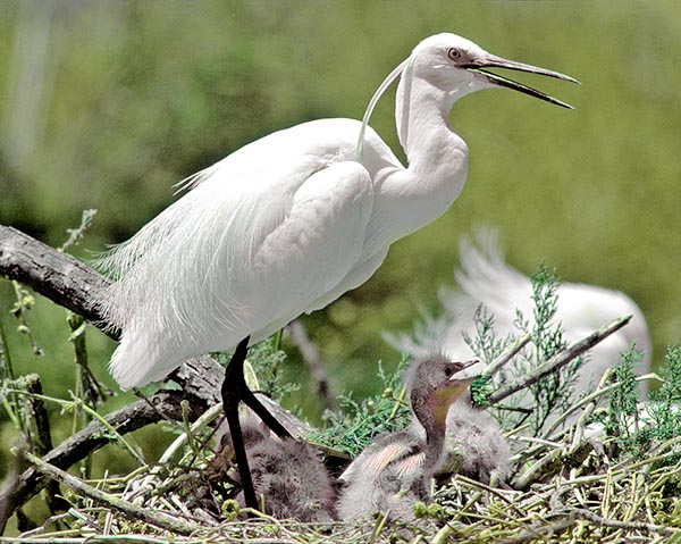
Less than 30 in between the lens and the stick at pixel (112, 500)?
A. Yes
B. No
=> B
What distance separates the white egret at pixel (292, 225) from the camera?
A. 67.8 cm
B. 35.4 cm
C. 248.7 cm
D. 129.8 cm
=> D
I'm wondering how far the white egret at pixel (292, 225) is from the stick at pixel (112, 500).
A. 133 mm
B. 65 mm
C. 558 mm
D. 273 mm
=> D
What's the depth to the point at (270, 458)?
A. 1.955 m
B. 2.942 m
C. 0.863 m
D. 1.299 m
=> D
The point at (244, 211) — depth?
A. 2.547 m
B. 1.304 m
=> B
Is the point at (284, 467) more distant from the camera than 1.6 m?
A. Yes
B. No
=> B
